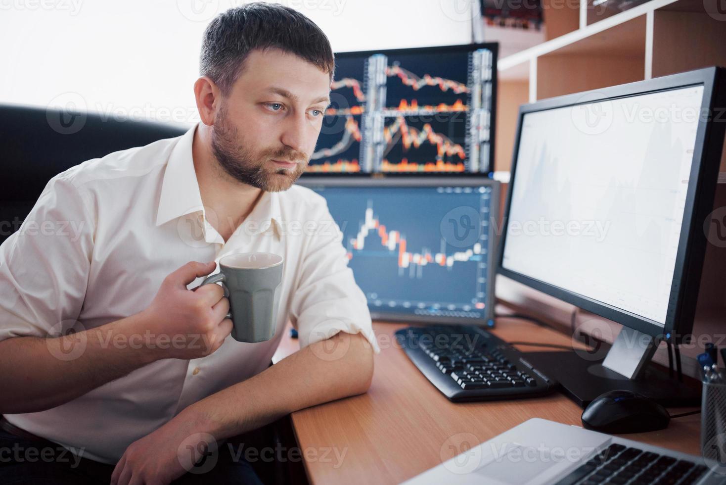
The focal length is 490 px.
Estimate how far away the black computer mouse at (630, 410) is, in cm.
67.6
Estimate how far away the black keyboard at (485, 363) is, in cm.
89.3
